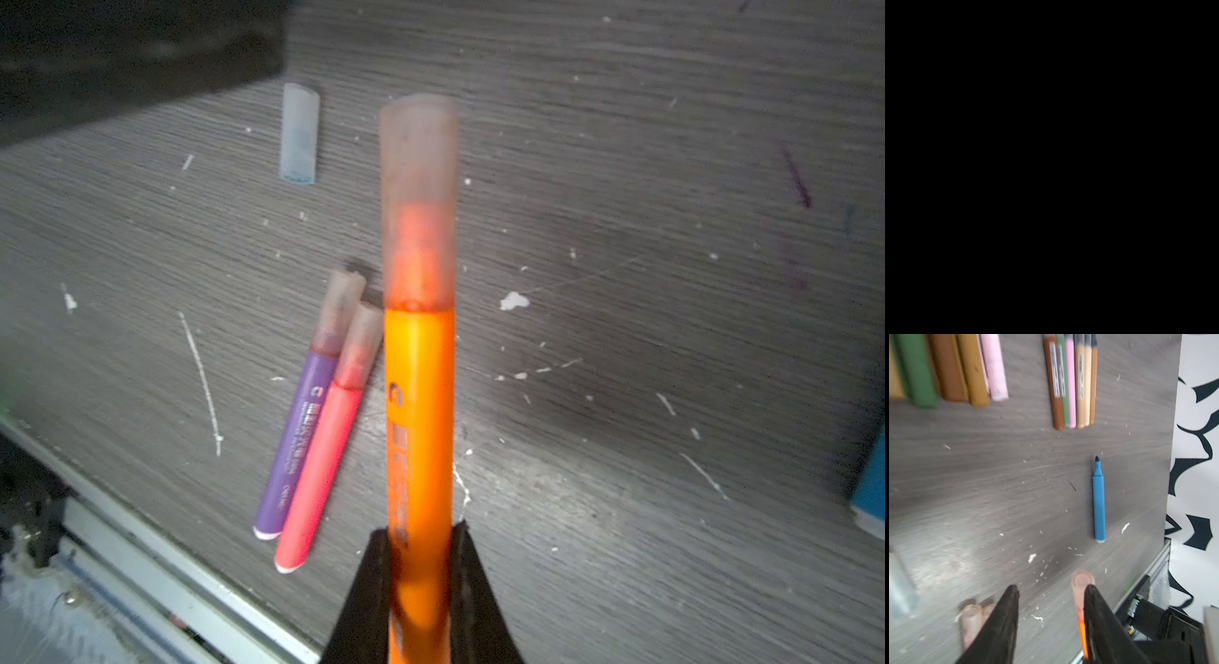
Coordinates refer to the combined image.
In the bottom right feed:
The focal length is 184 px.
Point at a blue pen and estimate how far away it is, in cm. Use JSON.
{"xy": [1099, 502], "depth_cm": 26.6}
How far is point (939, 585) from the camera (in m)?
0.14
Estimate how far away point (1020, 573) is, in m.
0.20
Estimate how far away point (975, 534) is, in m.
0.16
